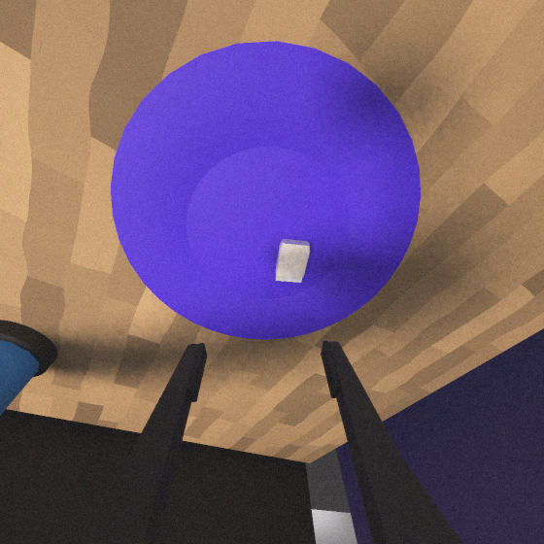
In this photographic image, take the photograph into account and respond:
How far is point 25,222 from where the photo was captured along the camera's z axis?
0.674 ft

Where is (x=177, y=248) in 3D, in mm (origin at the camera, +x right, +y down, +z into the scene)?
(-89, -22, 217)

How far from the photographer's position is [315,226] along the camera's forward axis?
0.704ft

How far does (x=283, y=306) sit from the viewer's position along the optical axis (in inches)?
10.40

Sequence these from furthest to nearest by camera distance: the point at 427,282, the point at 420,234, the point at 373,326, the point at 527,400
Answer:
the point at 527,400
the point at 373,326
the point at 427,282
the point at 420,234

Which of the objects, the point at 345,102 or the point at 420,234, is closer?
the point at 345,102

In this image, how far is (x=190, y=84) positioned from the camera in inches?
5.74

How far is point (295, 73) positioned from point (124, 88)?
0.380ft

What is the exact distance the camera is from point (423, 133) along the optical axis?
0.179 m

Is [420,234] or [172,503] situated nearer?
[420,234]

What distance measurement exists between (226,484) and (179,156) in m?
0.611

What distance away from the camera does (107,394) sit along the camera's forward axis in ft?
1.193

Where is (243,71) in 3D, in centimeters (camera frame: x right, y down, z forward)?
(-1.8, -12.6, 14.4)

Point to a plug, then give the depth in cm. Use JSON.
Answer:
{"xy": [291, 260], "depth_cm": 22.1}

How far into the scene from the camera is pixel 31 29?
0.458ft

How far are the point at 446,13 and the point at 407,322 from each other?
28.2cm

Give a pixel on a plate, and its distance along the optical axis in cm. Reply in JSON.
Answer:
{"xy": [262, 184], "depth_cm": 19.1}

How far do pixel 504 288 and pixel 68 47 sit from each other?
0.452m

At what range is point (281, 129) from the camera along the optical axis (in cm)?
16.7
